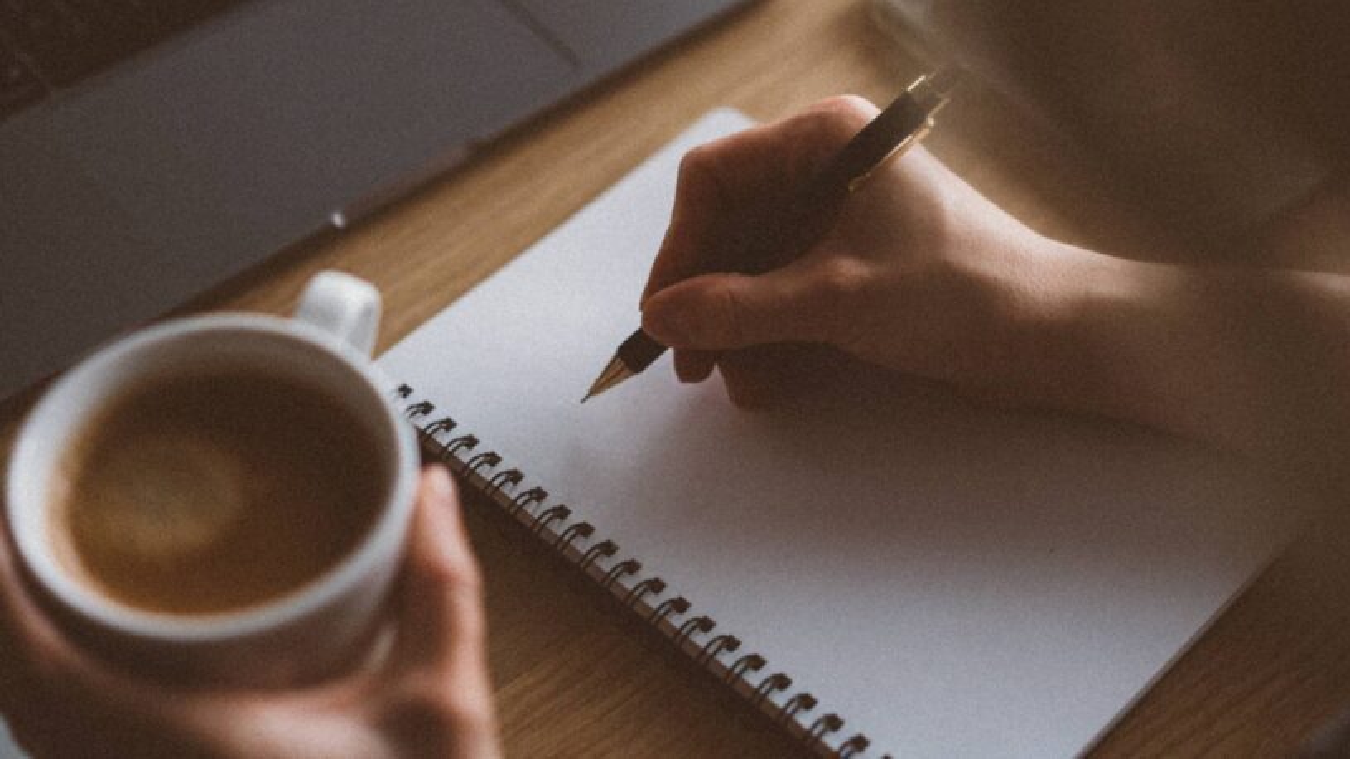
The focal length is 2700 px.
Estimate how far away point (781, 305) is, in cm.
69.9
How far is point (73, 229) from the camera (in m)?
0.748
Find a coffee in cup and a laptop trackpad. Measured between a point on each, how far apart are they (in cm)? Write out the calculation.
Coffee in cup: pixel (212, 491), depth: about 58.8 cm
Laptop trackpad: pixel (313, 105), depth: about 78.2 cm
Difference across the image: about 9.2 cm
Depth difference = 78.2 - 58.8 = 19.4 cm
Straight-line distance = sqrt(difference across the image^2 + depth difference^2) = sqrt(9.2^2 + 19.4^2) = 21.5 cm
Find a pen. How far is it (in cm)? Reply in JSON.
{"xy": [822, 191], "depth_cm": 70.6}
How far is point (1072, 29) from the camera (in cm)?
43.8
